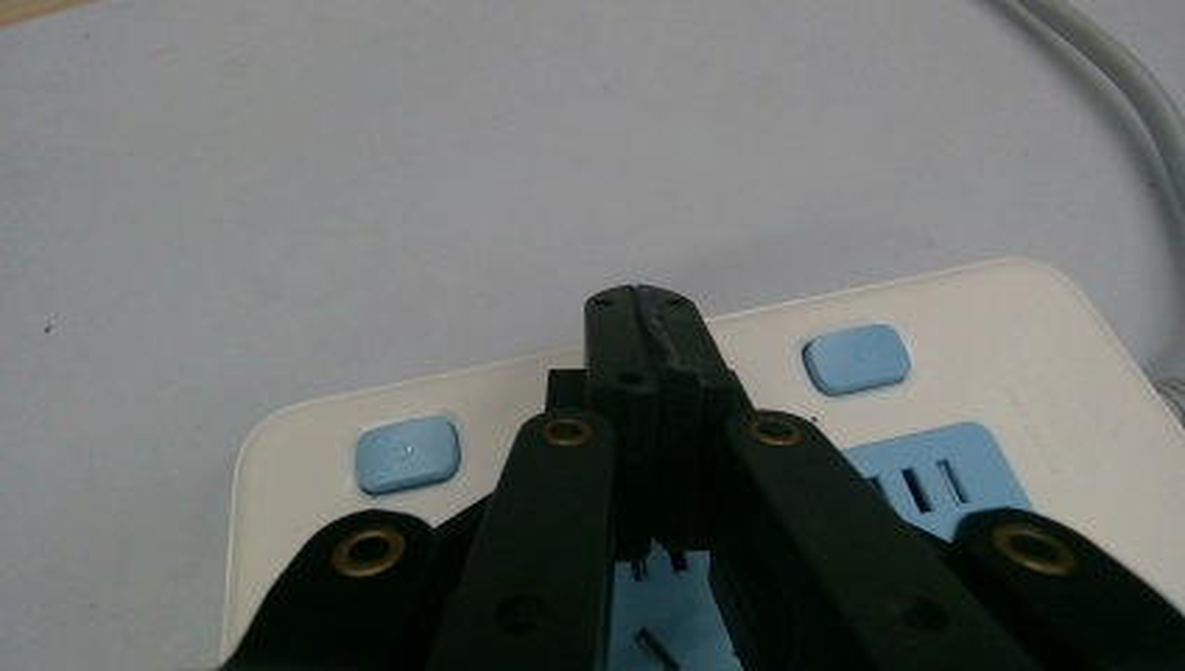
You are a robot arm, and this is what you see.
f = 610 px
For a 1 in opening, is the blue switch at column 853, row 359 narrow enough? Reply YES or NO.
YES.
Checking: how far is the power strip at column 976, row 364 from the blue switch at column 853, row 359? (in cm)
2.3
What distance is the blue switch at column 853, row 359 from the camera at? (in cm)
11.1
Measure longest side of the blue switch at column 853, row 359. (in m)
0.019
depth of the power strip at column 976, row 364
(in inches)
4.4
